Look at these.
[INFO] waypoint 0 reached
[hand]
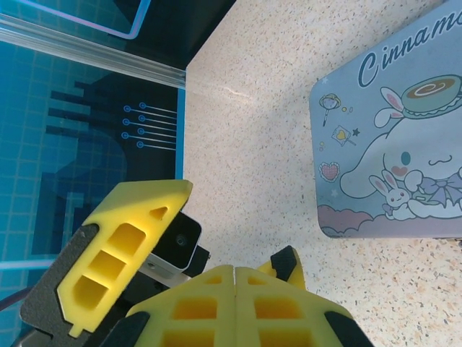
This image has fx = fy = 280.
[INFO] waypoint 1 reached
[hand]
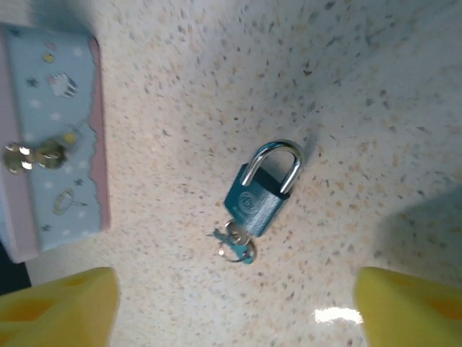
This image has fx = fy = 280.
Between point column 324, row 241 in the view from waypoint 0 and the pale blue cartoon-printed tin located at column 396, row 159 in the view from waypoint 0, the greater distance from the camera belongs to point column 324, row 241 in the view from waypoint 0.
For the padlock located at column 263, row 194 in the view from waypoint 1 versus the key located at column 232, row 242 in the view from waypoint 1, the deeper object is the key.
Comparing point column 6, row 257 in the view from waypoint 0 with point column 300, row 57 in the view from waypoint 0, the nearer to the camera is point column 300, row 57 in the view from waypoint 0.
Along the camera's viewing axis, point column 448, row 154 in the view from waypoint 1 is 3.2 inches out.
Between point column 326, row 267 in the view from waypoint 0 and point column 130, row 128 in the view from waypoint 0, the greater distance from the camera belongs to point column 130, row 128 in the view from waypoint 0.
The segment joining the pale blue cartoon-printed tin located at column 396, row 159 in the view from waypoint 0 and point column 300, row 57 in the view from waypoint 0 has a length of 9.6 inches.
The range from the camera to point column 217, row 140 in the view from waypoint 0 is 21.7 inches.
